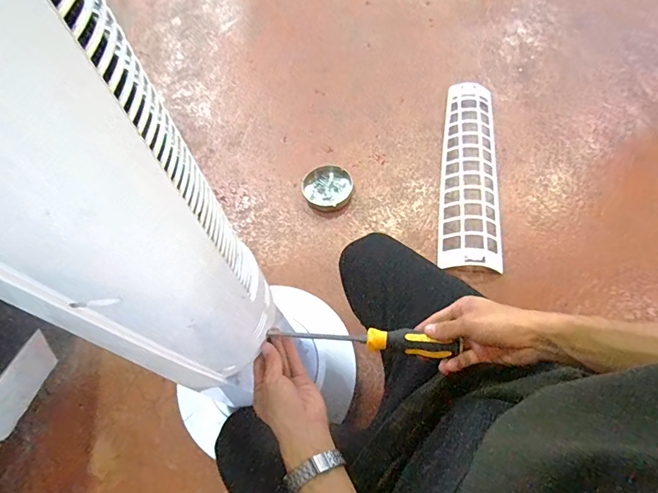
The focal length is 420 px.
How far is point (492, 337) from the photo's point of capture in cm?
43.5

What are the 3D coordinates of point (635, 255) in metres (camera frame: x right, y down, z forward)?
(0.643, 0.020, 0.879)

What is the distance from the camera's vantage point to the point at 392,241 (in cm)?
69.4

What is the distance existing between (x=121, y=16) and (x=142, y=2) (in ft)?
0.308

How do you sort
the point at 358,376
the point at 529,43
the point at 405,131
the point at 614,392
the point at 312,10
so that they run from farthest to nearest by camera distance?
the point at 312,10 → the point at 529,43 → the point at 405,131 → the point at 358,376 → the point at 614,392

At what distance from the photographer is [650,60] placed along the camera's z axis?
1.127m

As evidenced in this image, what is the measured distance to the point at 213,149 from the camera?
3.683ft

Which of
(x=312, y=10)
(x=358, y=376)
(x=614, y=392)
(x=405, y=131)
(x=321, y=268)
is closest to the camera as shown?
(x=614, y=392)

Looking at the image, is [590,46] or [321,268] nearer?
[321,268]

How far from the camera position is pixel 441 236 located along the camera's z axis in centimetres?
92.6

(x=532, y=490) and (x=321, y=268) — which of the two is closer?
(x=532, y=490)

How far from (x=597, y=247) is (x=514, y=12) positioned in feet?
2.679

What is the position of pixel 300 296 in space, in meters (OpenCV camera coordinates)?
(-0.059, 0.104, 0.872)

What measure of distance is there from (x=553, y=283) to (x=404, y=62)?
0.742 metres

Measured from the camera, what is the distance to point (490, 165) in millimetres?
992

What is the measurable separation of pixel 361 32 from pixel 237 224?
2.457 ft

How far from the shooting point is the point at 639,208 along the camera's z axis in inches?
36.55

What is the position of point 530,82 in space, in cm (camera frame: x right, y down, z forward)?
(54.6, -44.3, 113.7)

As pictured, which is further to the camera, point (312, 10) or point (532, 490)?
point (312, 10)

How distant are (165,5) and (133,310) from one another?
1.467 m

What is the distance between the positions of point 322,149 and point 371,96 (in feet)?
0.731

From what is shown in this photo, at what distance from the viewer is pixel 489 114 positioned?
1.062 m

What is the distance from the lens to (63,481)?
0.771 meters
